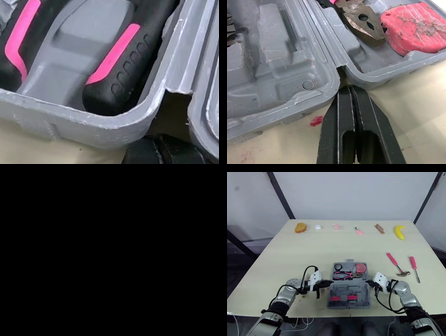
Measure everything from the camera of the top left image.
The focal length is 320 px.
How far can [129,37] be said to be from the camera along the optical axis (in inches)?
4.01

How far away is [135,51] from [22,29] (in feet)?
0.123

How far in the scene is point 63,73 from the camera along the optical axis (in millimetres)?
113

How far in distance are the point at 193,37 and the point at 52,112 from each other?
4.9 centimetres

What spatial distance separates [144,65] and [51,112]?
3.3 cm

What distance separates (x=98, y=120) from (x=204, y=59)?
36 millimetres

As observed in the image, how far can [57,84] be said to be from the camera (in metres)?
0.110

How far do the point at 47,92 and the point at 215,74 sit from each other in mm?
54

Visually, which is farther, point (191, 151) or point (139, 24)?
point (139, 24)

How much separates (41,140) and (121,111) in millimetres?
29

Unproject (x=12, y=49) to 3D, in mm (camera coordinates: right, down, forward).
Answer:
(-30, -10, 103)

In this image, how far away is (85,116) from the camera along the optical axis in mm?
84

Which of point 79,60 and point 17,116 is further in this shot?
point 79,60

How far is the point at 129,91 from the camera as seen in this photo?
9.5cm

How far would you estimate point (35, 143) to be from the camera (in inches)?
4.05

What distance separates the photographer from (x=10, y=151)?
10.2cm

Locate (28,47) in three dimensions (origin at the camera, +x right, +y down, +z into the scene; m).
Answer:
(-0.026, -0.011, 0.107)

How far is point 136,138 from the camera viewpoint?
0.089 m

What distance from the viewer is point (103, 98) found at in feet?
0.301

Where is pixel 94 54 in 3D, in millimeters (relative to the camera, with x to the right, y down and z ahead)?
(-5, -9, 116)

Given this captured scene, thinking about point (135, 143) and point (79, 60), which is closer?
point (135, 143)
